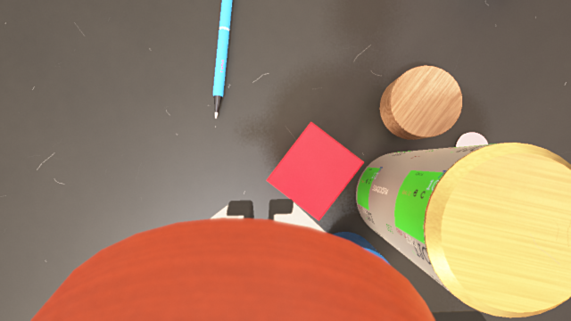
tip-to-pen at [221, 53] offset: left 1 inch; up 2 inches; forward 5 inches
Wrist camera up/down from the gripper's centerline toward the cylinder at [421, 103]: up
tip-to-point at [71, 42] offset: left 6 inches; up 2 inches; forward 6 inches
the block at [315, 171] forward separation from the fingertips along the gripper's pointing direction: 2 inches
EE-frame delta to the point at [29, 25]: left 7 inches; up 3 inches; forward 6 inches
fingertip distance (the can at [478, 221]): 3 inches
the cylinder at [421, 103] approach depth from the gripper tips: 4 inches
